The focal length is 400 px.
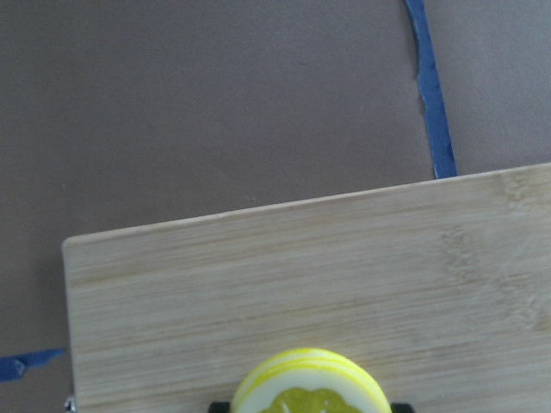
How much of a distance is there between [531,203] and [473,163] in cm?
3.0

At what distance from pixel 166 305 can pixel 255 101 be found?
9.8cm

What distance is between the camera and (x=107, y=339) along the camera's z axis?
0.15 metres

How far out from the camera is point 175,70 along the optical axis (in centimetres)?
18.6

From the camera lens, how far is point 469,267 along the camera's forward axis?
0.16m

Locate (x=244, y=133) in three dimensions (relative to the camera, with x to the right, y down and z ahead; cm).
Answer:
(-1.5, -3.3, 18.3)

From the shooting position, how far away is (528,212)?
0.526 feet

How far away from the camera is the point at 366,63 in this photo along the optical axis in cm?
18.6

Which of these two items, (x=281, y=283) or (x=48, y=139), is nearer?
(x=281, y=283)

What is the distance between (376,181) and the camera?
18.0 centimetres

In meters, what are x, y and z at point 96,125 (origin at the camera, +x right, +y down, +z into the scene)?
(-0.083, -0.037, 0.183)

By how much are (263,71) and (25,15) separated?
11.8 cm

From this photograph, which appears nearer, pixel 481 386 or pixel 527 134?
pixel 481 386

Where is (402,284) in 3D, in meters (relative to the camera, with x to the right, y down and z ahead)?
(0.050, 0.031, 0.157)

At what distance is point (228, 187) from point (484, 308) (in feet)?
0.38

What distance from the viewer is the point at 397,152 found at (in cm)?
18.1

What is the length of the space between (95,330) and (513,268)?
16.7 centimetres

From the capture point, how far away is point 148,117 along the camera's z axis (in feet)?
0.60

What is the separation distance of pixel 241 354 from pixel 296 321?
25 millimetres

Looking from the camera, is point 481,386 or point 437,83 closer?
point 481,386

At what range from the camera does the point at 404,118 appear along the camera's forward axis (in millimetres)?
183
